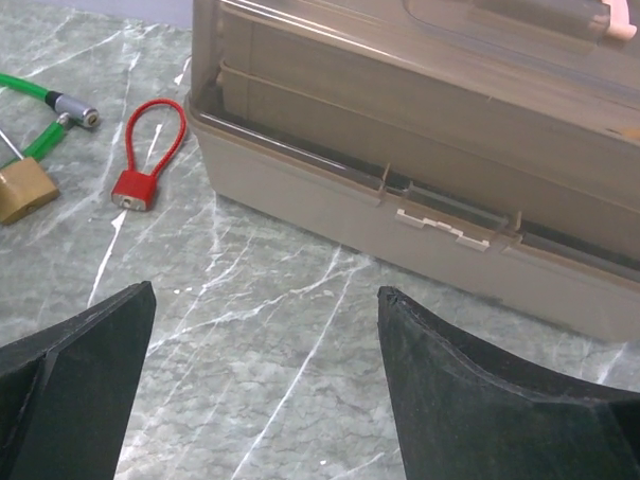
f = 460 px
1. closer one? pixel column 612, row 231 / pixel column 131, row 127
Closer: pixel column 612, row 231
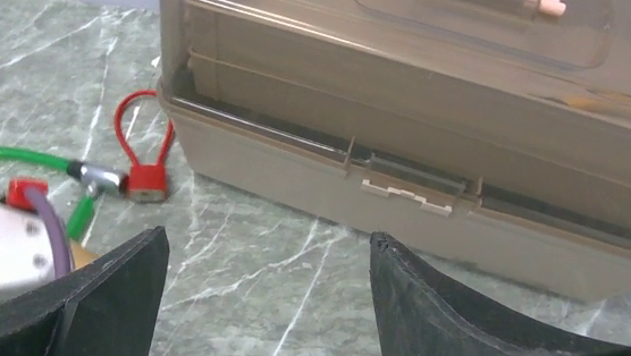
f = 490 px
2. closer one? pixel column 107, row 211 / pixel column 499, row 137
Closer: pixel column 499, row 137
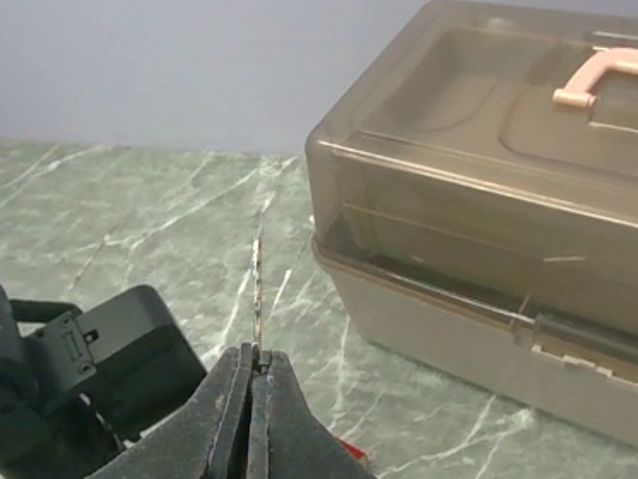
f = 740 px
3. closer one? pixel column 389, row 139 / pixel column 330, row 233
Closer: pixel column 389, row 139
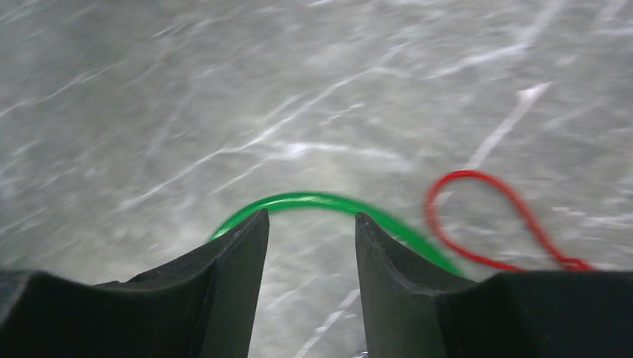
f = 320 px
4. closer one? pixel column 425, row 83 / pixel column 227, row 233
Closer: pixel column 227, row 233
